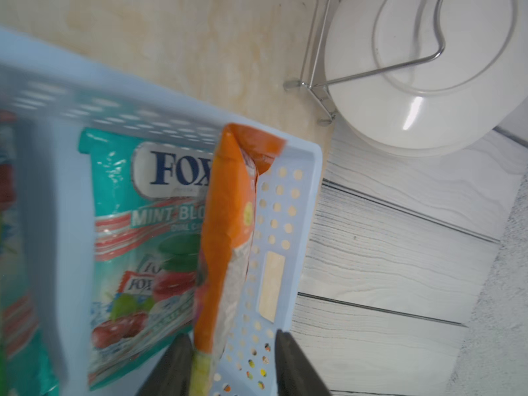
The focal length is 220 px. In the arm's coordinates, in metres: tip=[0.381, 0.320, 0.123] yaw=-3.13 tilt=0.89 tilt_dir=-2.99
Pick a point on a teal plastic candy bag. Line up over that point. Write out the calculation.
Teal plastic candy bag: pixel (141, 240)
Spot straight below the gripper: (140, 266)
Offset right in the picture ~ 0.002 m
Offset up in the picture ~ 0.016 m
Picture right, in the arm's axes = (cos(yaw), sin(yaw)) = (cos(-3.13), sin(-3.13)) = (-1.000, -0.012)
Picture up, in the arm's axes = (-sin(yaw), cos(yaw)) = (0.012, -1.000)
Move = offset right * picture right + offset up * picture up = 0.002 * (-1.000, -0.012) + 0.016 * (0.012, -1.000) = (-0.002, -0.016) m
Goal = tip + move = (0.381, 0.320) + (-0.002, -0.016) = (0.379, 0.304) m
Distance to move = sqrt((-0.002)**2 + (-0.016)**2) = 0.016 m
Lined up already (within 0.02 m)? 0.016 < 0.02, so yes
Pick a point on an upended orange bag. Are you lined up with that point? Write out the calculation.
Upended orange bag: pixel (227, 222)
Spot straight below the gripper: (140, 266)
Offset right in the picture ~ -0.002 m
Offset up in the picture ~ 0.050 m
Picture right, in the arm's axes = (cos(yaw), sin(yaw)) = (cos(-3.13), sin(-3.13)) = (-1.000, -0.012)
Picture up, in the arm's axes = (-sin(yaw), cos(yaw)) = (0.012, -1.000)
Move = offset right * picture right + offset up * picture up = -0.002 * (-1.000, -0.012) + 0.050 * (0.012, -1.000) = (0.003, -0.050) m
Goal = tip + move = (0.381, 0.320) + (0.003, -0.050) = (0.384, 0.270) m
Distance to move = sqrt(0.003**2 + (-0.050)**2) = 0.050 m
Lined up (within 0.02 m)? 0.050 >= 0.02, so no
